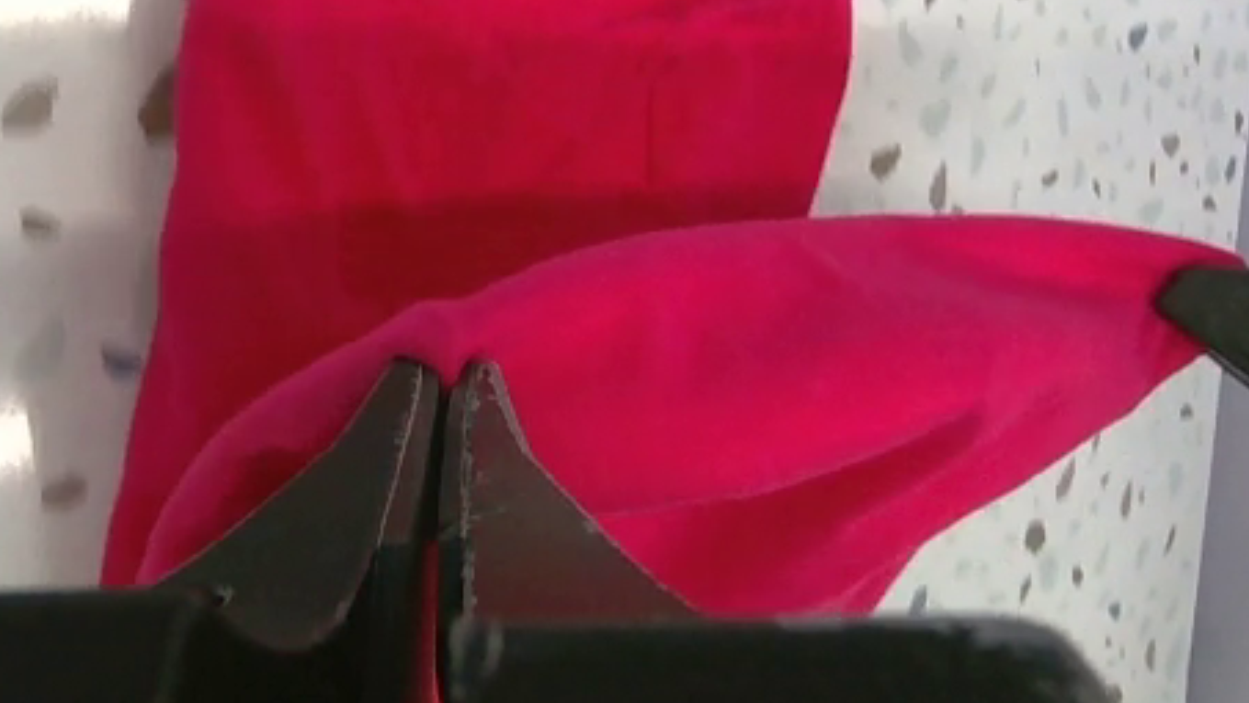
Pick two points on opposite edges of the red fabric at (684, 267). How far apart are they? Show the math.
Actual size ≈ 24.9 cm
Endpoints: (172, 191), (1189, 343)
Size in the image = √((1189 − 172)² + (343 − 191)²) = 1028 px
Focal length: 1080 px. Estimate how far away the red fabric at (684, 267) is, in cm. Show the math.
Depth = focal length × actual size / size in the image = 1080 × 24.9 / 1028 = 26.2 cm
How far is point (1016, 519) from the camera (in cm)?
50.6
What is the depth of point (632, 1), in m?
0.319
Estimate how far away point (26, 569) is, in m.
0.243
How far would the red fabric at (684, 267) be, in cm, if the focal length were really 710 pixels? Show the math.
Depth = focal length × actual size / size in the image = 710 × 24.9 / 1028 = 17.2 cm
